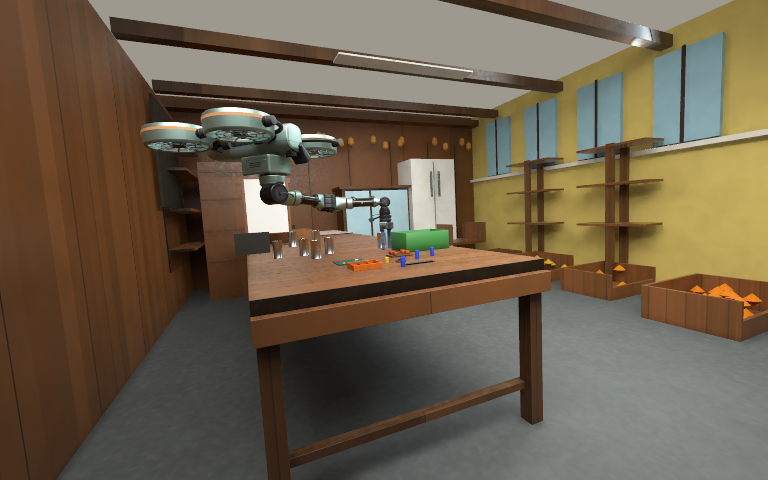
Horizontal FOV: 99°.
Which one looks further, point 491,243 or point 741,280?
point 491,243

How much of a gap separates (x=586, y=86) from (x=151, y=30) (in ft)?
18.49

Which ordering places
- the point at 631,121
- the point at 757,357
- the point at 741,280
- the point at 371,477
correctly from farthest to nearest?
the point at 631,121
the point at 741,280
the point at 757,357
the point at 371,477

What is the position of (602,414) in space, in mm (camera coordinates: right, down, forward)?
(1187, 948, 1778)

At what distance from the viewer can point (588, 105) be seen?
16.272ft

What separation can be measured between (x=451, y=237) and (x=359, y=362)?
4.01 m

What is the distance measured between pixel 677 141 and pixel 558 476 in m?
4.44

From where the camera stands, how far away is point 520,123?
625.2cm

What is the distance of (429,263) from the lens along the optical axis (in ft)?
5.58

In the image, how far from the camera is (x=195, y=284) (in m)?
5.56

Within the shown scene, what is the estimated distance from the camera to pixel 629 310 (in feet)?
11.15

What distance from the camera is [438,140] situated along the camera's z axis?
7.24 m

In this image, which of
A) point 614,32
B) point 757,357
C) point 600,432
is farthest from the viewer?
point 614,32

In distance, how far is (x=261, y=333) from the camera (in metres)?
1.12

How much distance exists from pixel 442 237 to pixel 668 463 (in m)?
1.55

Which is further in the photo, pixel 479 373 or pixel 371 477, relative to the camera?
pixel 479 373

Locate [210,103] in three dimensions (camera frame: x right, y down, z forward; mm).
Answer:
(-2795, -2199, 5270)

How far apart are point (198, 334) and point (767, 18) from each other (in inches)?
259.78

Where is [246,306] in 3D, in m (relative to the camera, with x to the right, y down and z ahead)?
(-1.836, 0.888, 4.369)

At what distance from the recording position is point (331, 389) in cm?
218.2

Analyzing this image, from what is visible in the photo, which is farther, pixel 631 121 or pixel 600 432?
pixel 631 121

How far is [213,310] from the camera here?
426.2 cm

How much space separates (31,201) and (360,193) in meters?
4.67
